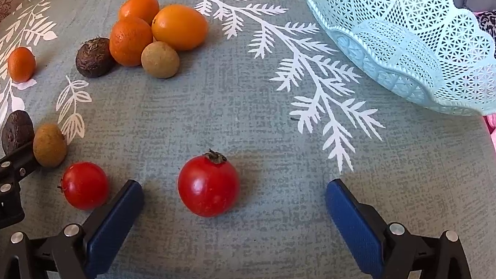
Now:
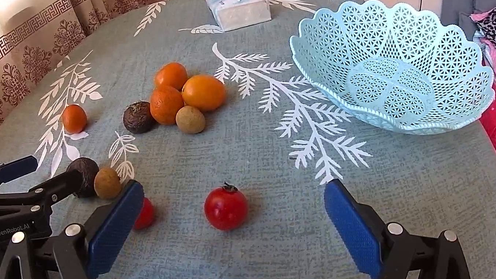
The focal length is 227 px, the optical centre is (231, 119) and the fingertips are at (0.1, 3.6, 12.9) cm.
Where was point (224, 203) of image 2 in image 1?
[209, 179]
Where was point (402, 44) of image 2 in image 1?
[410, 13]
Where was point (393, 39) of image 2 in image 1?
[400, 6]
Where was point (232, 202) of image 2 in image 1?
[219, 178]
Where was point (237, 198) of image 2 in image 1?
[225, 173]
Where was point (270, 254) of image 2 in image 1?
[271, 250]
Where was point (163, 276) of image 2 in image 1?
out of view
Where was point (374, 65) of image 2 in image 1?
[380, 27]
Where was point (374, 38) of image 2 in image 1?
[381, 0]
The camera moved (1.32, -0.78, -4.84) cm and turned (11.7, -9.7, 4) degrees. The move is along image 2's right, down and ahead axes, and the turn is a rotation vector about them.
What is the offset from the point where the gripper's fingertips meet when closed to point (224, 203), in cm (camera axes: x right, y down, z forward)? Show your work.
In image 1: (209, 179)
Lens distortion: small
With the camera's turn undone = (209, 179) rotated by (-11.7, 9.7, -4) degrees = (254, 232)
Parallax in x = 254 - 224 = 30 px
Pixels from centre = 254 - 231 = 23 px
Depth = (focal length × move right - pixels from centre × move ahead) / parallax = (227 × 1.32 - 23 × (-4.84)) / 30 = (299.64 - (-111.32)) / 30 = 410.96 / 30 = 13.7 cm
Right of the camera ≈ -0.4 cm
Down from the camera ≈ 5.3 cm
From the fingertips = (right, down, depth) - fingertips = (-0.4, 5.3, 13.7) - (0.1, 3.6, 12.9) = (-0.5, 1.7, 0.8) cm
If I closed now, would that point be between the fingertips? no
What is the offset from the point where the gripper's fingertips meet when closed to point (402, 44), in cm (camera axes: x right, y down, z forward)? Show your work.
In image 1: (410, 13)
Lens distortion: too large to triangulate
Depth by eye ≈ 21.1 cm
Right of the camera ≈ 21.4 cm
Down from the camera ≈ -9.4 cm
From the fingertips = (right, down, depth) - fingertips = (21.4, -9.4, 21.1) - (0.1, 3.6, 12.9) = (21.3, -13.0, 8.2) cm
If I closed now, would that point be between the fingertips? no
